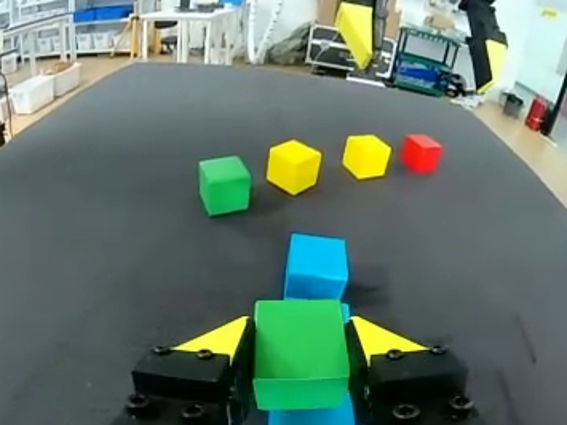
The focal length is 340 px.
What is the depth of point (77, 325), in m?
0.138
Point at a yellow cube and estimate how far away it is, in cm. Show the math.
Pixel: (293, 166)
Edge pixels: (267, 167), (320, 167)
Apparent size = 320 − 267 = 53 px
Actual size ≈ 4.3 cm
Distance = focal length × actual size ÷ apparent size = 340 × 4.3 ÷ 53 = 27.6 cm
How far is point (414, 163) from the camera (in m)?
0.339
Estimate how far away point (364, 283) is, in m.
0.203
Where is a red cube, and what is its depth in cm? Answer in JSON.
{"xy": [420, 150], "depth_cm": 32.8}
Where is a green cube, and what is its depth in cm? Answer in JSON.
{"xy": [299, 334], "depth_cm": 9.5}
